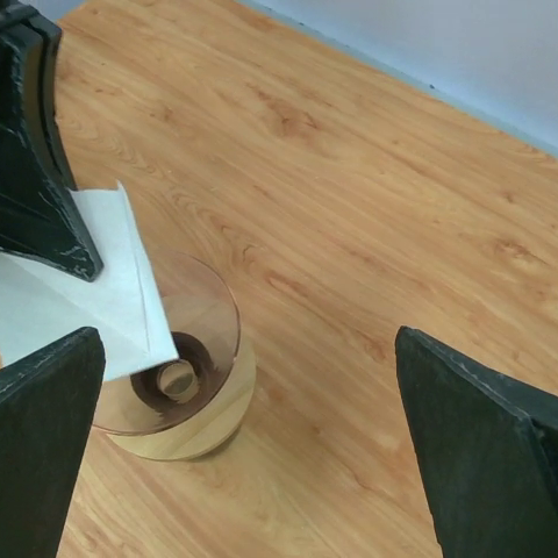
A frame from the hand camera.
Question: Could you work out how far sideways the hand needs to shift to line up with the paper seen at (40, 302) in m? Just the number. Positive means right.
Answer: -0.100

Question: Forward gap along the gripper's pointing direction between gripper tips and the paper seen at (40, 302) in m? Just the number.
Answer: 0.067

